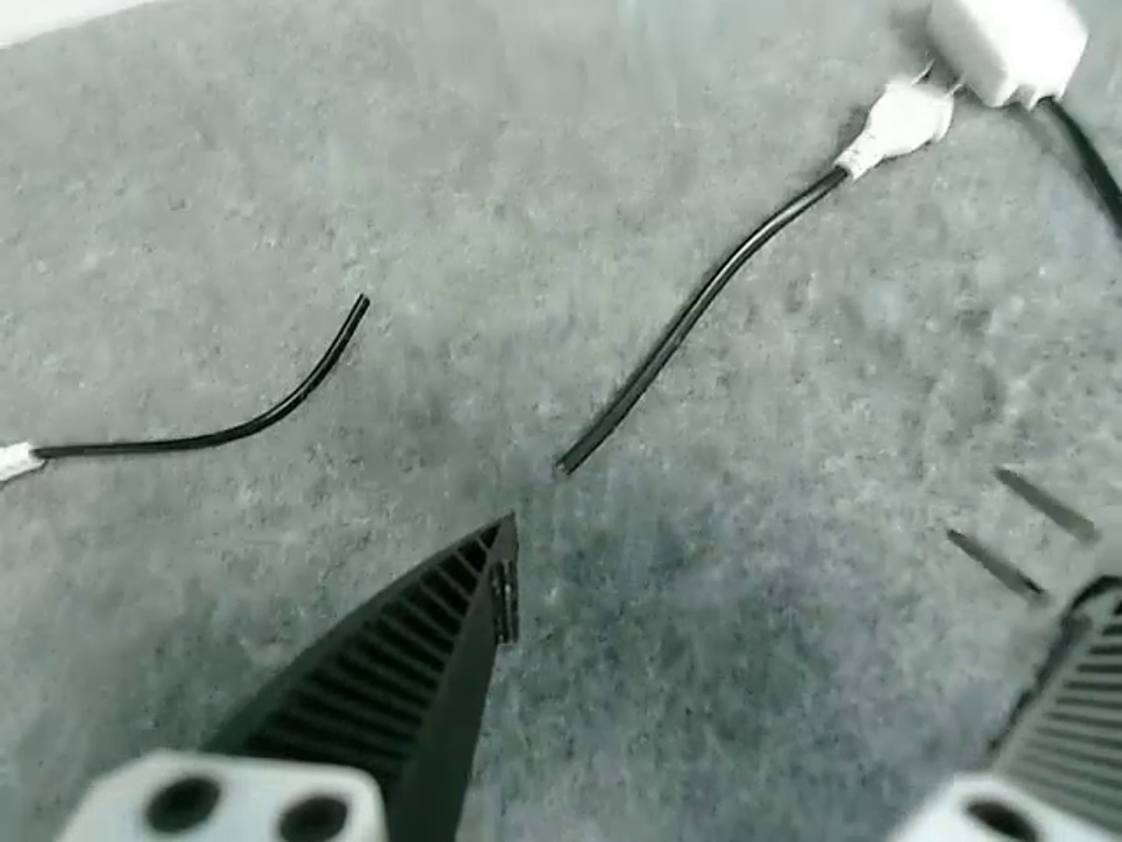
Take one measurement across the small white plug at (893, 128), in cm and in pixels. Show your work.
Physical size ≈ 1.9 cm
Edge pixels: (870, 113), (919, 146)
Apparent size = sqrt((919 - 870)^2 + (146 - 113)^2) = 59 px
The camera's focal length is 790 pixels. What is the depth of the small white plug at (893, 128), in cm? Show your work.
Distance = focal length * physical size / apparent size = 790 * 1.9 / 59 = 25.4 cm
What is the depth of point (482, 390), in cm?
24.5
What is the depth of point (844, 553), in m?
0.200
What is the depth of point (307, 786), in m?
0.073
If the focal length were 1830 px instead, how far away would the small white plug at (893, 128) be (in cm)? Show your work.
Distance = focal length * physical size / apparent size = 1830 * 1.9 / 59 = 58.9 cm
